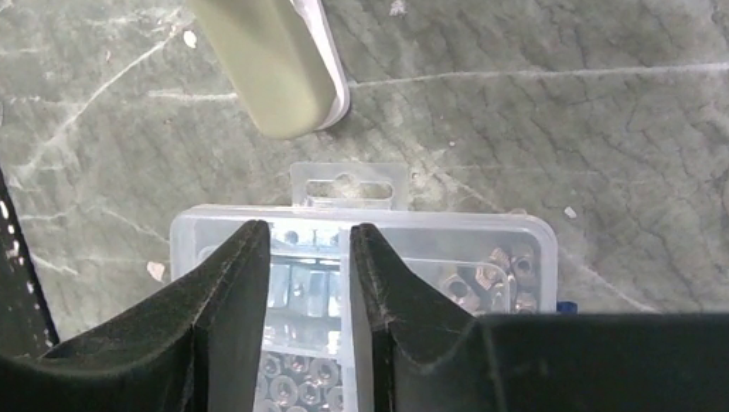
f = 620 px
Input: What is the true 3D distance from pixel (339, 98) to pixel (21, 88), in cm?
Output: 17.7 centimetres
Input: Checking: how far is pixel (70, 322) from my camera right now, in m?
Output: 0.304 metres
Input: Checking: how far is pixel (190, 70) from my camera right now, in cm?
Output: 26.5 centimetres
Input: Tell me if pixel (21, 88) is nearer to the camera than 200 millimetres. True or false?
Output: false
